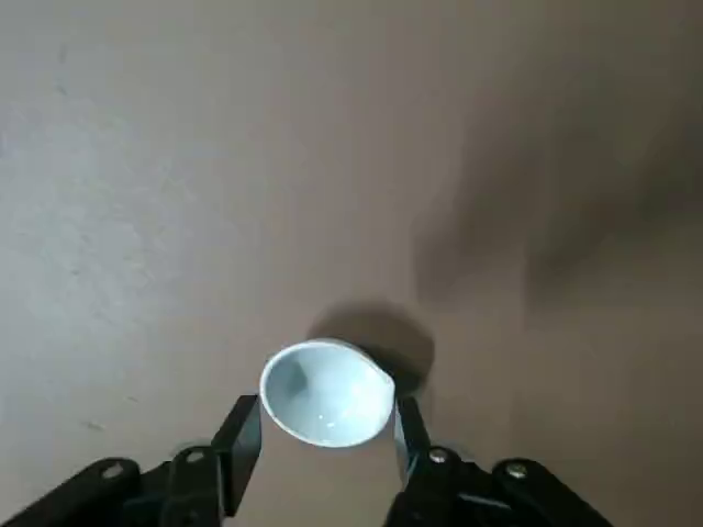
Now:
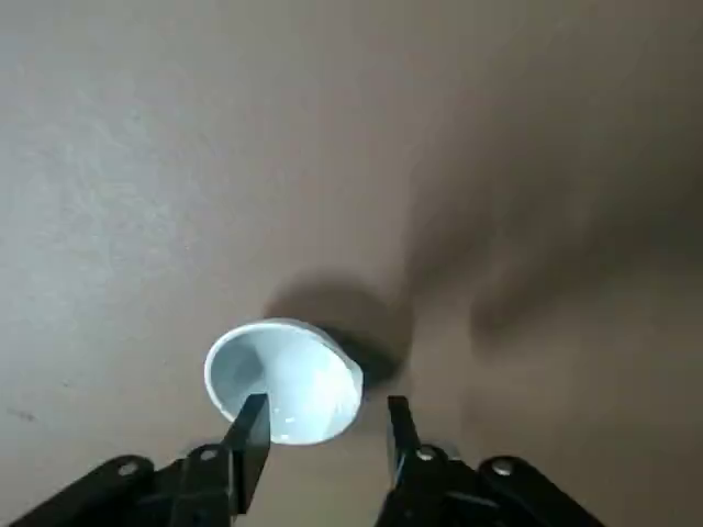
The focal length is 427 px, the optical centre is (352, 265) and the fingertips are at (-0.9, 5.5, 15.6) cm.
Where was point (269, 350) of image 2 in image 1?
[311, 365]
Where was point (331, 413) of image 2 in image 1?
[366, 419]
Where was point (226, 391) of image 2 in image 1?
[279, 403]
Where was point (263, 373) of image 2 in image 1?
[306, 386]
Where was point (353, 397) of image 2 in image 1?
[385, 403]
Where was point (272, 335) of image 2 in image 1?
[314, 352]
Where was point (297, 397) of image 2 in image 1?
[336, 406]
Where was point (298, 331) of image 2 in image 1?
[335, 347]
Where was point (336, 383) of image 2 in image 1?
[370, 392]
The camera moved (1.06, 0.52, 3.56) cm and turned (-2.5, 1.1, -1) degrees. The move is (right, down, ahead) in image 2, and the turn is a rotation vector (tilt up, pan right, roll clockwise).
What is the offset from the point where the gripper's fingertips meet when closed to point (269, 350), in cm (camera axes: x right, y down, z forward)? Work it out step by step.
In image 1: (311, 365)
Lens distortion: small
Corrected for the turn = (311, 365) rotated by (2.5, -1.1, 1) degrees = (302, 345)
Disparity in x = 302 − 269 = 33 px
Pixels from centre = 302 − 352 = -50 px
Depth = (focal length × move right − pixels from centre × move ahead) / disparity = (427 × 1.06 − (-50) × 3.56) / 33 = (452.62 − (-178)) / 33 = 630.62 / 33 = 19.1 cm
Right of the camera = (x − centre x) × depth / focal length = (269 − 352) × 19.1 / 427 = -3.7 cm
Down from the camera = (y − centre y) × depth / focal length = (350 − 265) × 19.1 / 427 = 3.8 cm
Offset = (right, down, depth) − fingertips = (-3.7, 3.8, 19.1) − (-0.9, 5.5, 15.6) = (-2.8, -1.7, 3.5) cm
Between the fingers? no
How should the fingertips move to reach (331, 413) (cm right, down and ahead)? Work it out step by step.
In image 1: (366, 419)
Lens distortion: small
Corrected for the turn = (366, 419) rotated by (2.5, -1.1, 1) degrees = (355, 398)
Disparity in x = 355 − 331 = 24 px
Pixels from centre = 355 − 352 = 3 px
Depth = (focal length × move right − pixels from centre × move ahead) / disparity = (427 × 1.06 − 3 × 3.56) / 24 = (452.62 − 10.68) / 24 = 441.94 / 24 = 18.4 cm
Right of the camera = (x − centre x) × depth / focal length = (331 − 352) × 18.4 / 427 = -0.9 cm
Down from the camera = (y − centre y) × depth / focal length = (413 − 265) × 18.4 / 427 = 6.4 cm
Offset = (right, down, depth) − fingertips = (-0.9, 6.4, 18.4) − (-0.9, 5.5, 15.6) = (0.0, 0.9, 2.8) cm
Between the fingers? no
